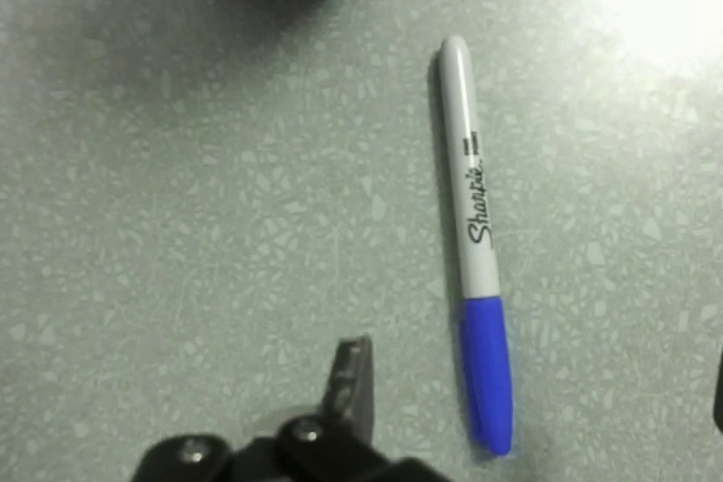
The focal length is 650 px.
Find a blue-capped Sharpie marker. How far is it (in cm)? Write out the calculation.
Location: (482, 317)
Opposite edges: (449, 37), (496, 454)
Size in the image = √((496 − 449)² + (454 − 37)²) = 420 px
Actual size ≈ 13.8 cm
Depth = focal length × actual size ÷ size in the image = 650 × 13.8 ÷ 420 = 21.4 cm
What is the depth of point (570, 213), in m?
0.22
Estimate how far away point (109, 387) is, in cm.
21.4
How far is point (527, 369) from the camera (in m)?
0.22
